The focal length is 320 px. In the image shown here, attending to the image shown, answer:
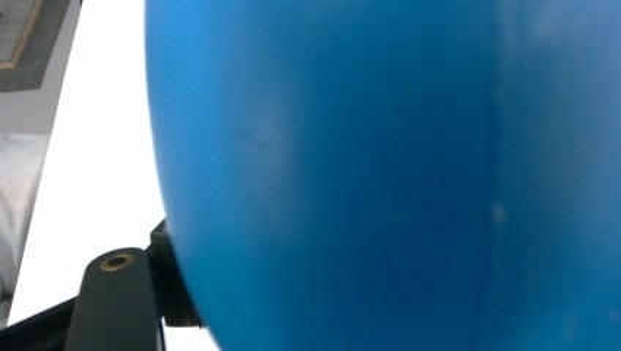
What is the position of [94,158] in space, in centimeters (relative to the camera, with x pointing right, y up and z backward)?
(-14.5, 1.1, -21.2)

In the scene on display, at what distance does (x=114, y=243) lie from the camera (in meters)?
0.185

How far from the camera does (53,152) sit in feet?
0.705

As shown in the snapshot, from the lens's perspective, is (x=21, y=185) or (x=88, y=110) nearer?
(x=88, y=110)

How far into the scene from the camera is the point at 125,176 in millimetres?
205

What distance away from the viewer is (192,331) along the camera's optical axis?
16.3cm

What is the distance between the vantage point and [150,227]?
188mm

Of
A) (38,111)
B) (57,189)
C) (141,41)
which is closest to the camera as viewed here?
(57,189)

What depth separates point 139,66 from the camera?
25.0cm

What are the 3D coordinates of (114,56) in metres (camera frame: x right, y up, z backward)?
(-0.159, 0.097, -0.257)

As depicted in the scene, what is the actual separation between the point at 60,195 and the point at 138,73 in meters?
0.105

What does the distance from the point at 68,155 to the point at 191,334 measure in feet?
0.489

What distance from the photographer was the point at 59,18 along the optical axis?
1277mm

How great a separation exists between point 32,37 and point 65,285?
1.532 metres

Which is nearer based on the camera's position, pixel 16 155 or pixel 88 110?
pixel 88 110

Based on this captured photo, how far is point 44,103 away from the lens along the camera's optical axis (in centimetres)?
107.2

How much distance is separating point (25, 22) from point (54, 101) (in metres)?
0.464
